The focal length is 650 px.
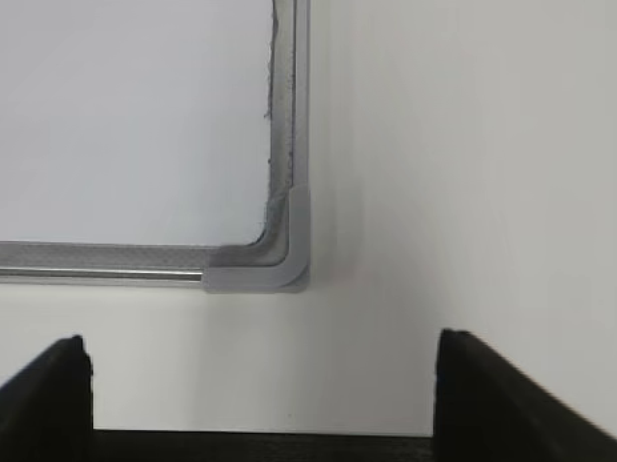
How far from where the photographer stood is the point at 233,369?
0.955 ft

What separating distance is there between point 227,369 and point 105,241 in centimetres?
8.1

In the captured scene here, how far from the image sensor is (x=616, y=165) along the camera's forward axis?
0.326 m

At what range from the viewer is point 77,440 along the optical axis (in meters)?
0.108

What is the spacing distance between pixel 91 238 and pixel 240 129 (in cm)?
8.8

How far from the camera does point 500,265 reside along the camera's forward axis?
310mm

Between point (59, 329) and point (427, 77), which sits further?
point (427, 77)

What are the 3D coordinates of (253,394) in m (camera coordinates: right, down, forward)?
(-0.024, 0.073, 0.289)

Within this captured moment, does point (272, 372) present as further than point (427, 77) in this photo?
No

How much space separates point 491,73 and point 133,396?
0.233 metres

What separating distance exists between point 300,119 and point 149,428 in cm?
16.0

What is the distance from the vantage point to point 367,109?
329mm

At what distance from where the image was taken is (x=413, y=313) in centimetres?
30.2

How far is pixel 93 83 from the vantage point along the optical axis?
1.048ft

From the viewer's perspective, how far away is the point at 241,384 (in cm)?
29.0

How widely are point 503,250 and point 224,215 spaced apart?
0.131 metres

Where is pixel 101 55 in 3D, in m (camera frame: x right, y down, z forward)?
(-0.103, -0.088, 0.324)

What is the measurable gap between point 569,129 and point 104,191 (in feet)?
0.744

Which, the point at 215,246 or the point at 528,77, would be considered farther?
the point at 528,77

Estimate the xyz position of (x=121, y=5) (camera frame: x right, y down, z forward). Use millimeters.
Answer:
(-95, -115, 332)

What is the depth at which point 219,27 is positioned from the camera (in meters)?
0.331
